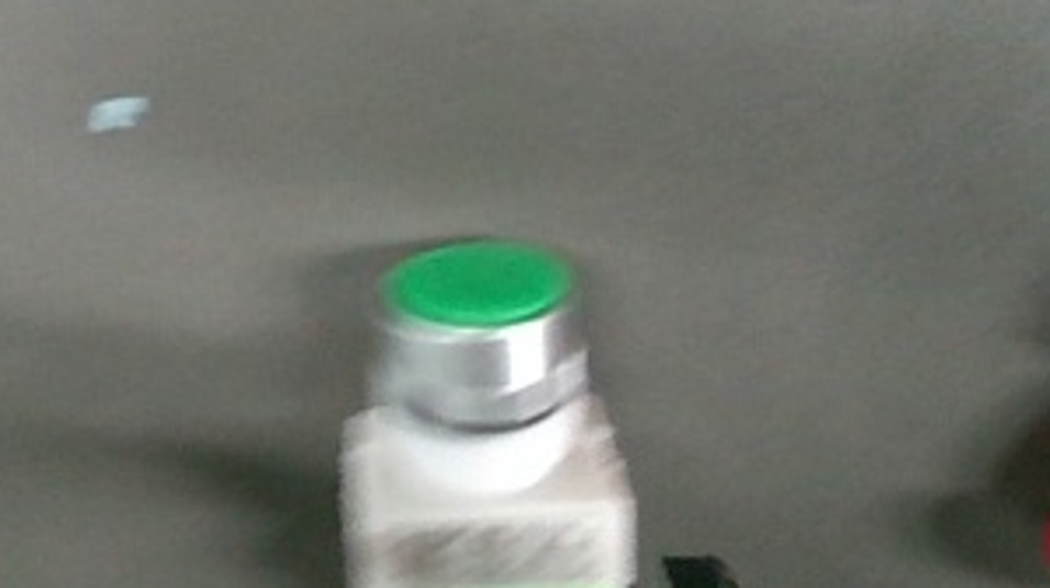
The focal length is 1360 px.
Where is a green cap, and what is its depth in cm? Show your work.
Position in the image: (477, 285)
Edges: (386, 285), (572, 285)
Size in the image = 572 - 386 = 186 px
True size ≈ 2.5 cm
Depth = focal length · true size / size in the image = 1360 · 2.5 / 186 = 18.3 cm
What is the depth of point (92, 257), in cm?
19.8
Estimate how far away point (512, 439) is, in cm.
17.9
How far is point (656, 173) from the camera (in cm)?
19.5
